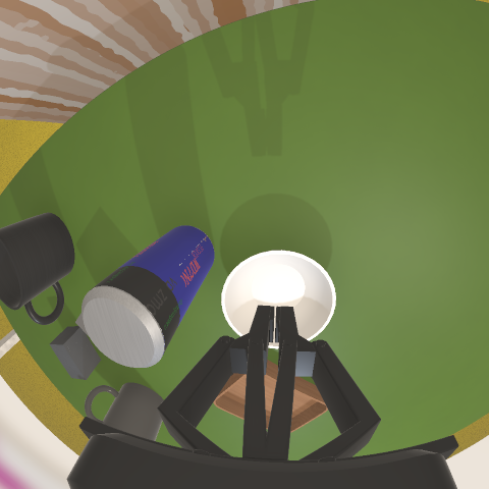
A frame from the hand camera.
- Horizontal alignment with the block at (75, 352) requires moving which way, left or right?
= left
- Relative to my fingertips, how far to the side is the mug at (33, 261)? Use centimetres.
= left: 23.7
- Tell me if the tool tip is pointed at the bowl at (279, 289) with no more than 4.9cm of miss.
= Yes
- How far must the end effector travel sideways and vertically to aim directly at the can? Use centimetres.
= left: 6.1 and up: 3.2
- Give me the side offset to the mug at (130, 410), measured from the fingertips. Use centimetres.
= left: 19.5
